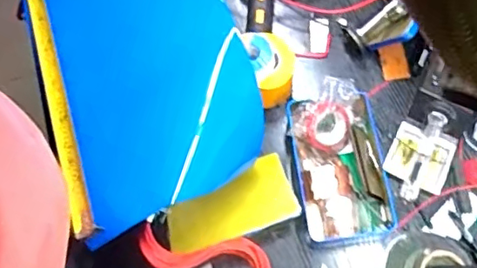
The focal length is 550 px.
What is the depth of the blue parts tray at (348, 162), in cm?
66.0
